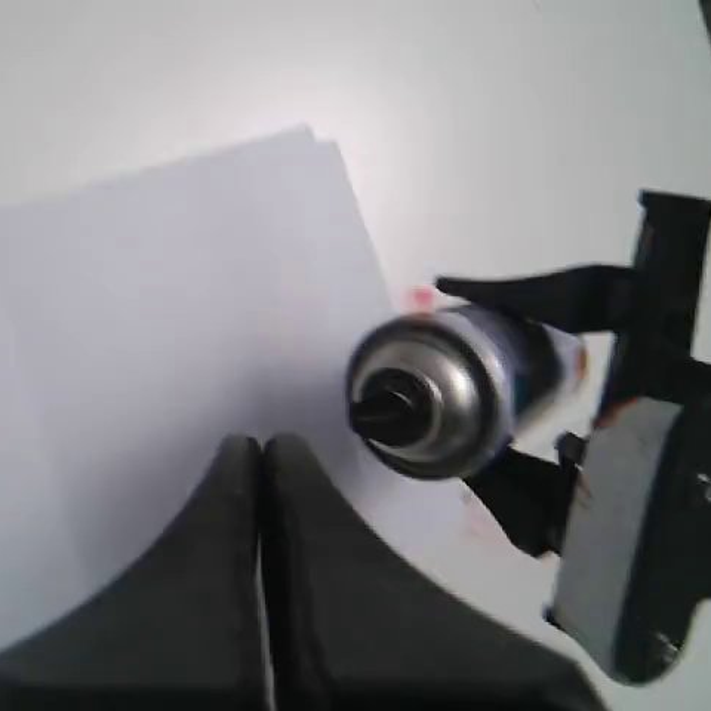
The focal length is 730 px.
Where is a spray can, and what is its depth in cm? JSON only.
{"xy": [446, 384], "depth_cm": 20.9}
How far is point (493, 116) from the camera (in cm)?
48.5
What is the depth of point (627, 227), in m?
0.551
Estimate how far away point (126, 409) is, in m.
0.311
